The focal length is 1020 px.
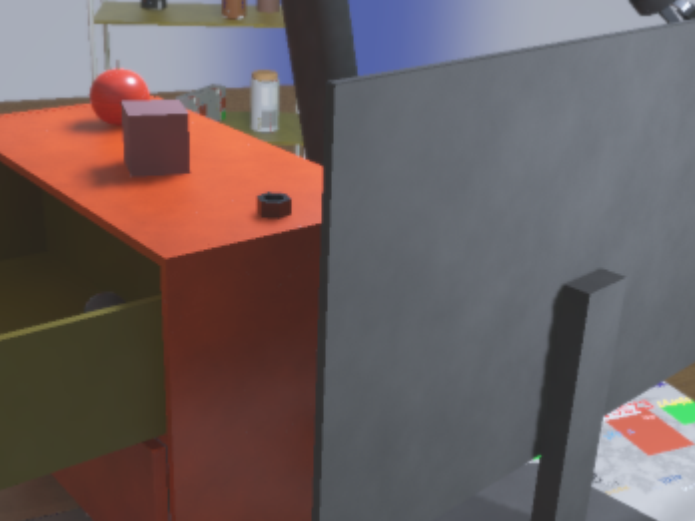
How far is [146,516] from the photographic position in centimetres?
84.7

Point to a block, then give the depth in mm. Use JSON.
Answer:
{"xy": [156, 136], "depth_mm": 911}

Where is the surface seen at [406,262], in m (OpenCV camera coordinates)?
(0.040, 0.002, 0.686)

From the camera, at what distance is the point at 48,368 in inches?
28.65

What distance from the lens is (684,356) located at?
1.063 m

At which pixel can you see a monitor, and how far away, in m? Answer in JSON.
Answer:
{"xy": [522, 296], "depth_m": 0.802}

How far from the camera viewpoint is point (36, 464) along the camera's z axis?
0.747 metres

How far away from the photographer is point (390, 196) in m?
0.654

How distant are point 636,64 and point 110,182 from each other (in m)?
0.451

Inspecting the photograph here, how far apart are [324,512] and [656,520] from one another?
436 millimetres

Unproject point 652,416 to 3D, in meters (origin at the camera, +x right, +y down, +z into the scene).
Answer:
(0.359, 0.184, 1.200)

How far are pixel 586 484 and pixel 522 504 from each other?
0.323 feet

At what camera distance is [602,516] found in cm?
99.6

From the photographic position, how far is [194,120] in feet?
3.625

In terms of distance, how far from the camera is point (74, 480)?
0.969 m
